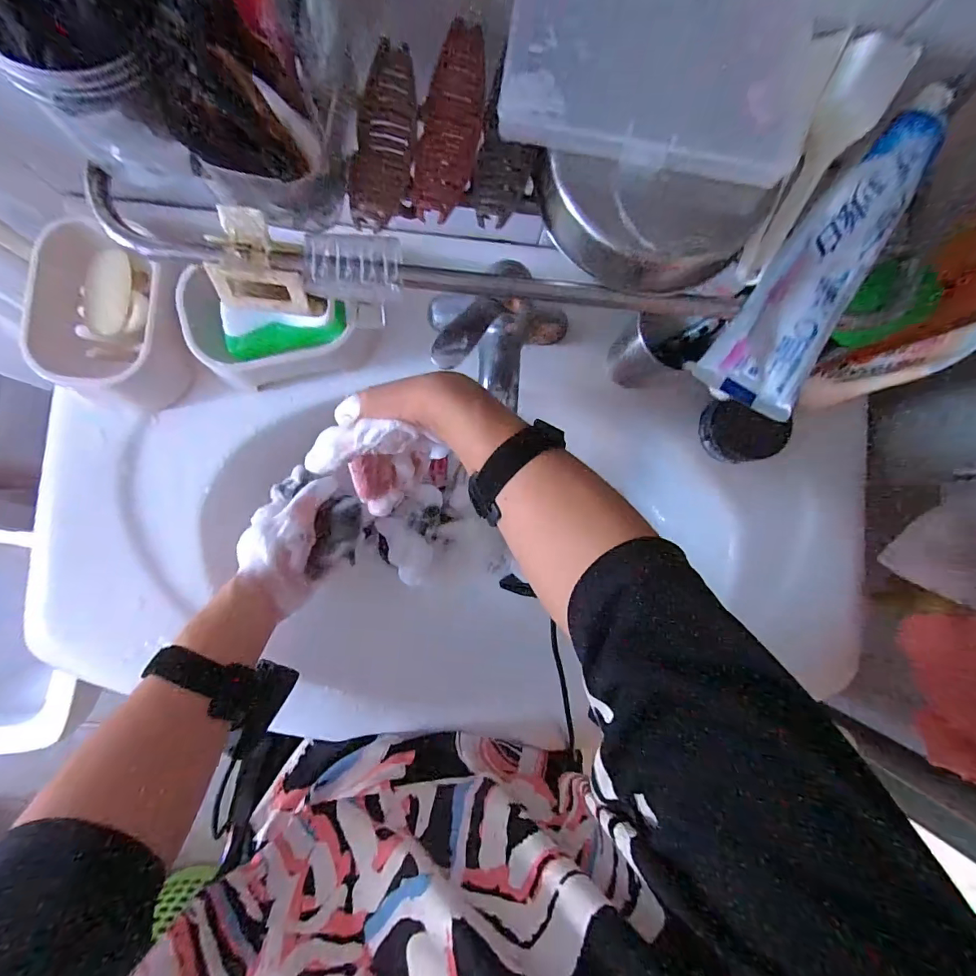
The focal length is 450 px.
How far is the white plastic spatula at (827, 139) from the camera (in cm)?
24.9
